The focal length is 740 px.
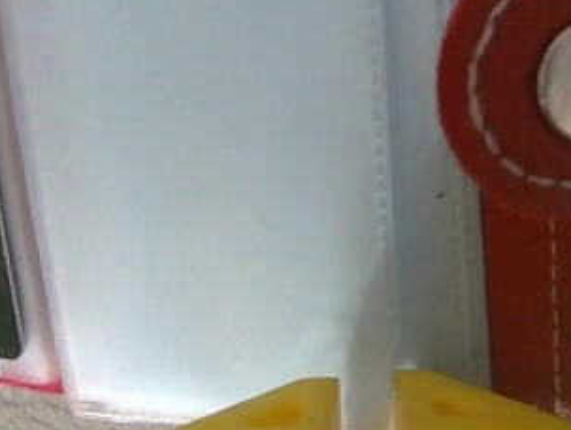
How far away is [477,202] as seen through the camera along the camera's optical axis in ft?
0.289

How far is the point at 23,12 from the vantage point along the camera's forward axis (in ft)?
0.360

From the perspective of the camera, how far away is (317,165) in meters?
0.096

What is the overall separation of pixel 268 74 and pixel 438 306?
0.121 feet

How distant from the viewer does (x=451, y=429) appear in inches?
3.03

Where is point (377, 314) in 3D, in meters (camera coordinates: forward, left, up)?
(0.098, -0.012, -0.013)

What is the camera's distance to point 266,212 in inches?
4.00

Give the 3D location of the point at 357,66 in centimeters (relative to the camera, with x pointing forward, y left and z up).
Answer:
(8.9, -0.9, 1.8)

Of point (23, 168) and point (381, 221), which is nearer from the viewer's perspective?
point (381, 221)

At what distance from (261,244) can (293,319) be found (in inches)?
0.45

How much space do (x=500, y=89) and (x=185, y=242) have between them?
0.058m

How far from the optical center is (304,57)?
0.092 meters

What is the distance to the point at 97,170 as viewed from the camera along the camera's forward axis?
0.370 feet

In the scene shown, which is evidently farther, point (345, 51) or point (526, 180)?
point (345, 51)

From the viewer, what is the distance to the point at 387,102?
3.52 inches

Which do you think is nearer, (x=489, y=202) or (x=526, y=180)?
(x=526, y=180)

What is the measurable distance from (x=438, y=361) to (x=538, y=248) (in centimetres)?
2.1

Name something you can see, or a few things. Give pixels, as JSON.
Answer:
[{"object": "clear sleeve", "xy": [178, 55]}]
